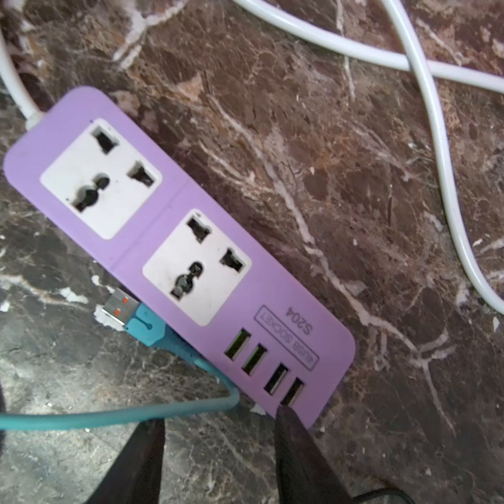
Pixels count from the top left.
Tearing strips off a print of this image starting at its top, which of the purple power strip or the usb ports is torn away first?

the purple power strip

Zoomed in at the bottom of this image and scrolling up, which of the purple power strip or the usb ports comes into view first?

the usb ports

Reading the scene right to left like a line of text, which comes first, the purple power strip or the usb ports?

the usb ports

Seen from the camera, does reaching the purple power strip from its right put the hand between the usb ports and the purple power strip?

yes

